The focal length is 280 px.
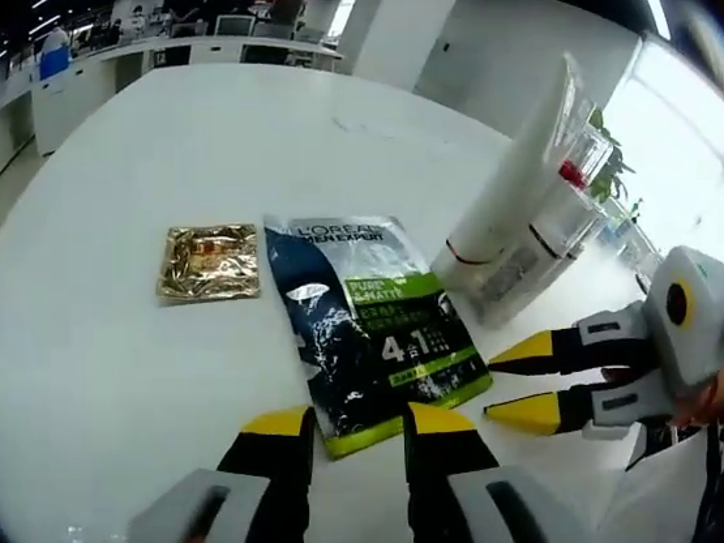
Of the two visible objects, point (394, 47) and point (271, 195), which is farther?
point (394, 47)

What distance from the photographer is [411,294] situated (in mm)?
184

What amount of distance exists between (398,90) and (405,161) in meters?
0.670

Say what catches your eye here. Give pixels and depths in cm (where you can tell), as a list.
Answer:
- gold sachet (209, 261): 15.2 cm
- white table (119, 342)
- clear organiser (583, 179)

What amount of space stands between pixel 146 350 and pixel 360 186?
23.0 cm

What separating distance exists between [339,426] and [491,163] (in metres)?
0.601

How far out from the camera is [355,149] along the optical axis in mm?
325

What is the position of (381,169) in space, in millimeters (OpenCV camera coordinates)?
(23, -119, 306)

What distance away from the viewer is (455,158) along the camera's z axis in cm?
44.6

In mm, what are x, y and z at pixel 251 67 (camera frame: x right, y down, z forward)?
(-303, -574, 567)

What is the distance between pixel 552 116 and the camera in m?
0.106

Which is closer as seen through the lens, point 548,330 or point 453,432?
point 453,432

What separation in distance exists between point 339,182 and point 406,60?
8.015ft

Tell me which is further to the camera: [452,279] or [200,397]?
[452,279]

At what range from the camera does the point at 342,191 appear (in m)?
0.248

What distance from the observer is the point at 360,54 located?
175.5 centimetres

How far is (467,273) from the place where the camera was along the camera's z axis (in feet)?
0.629

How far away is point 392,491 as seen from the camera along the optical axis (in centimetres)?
10.1
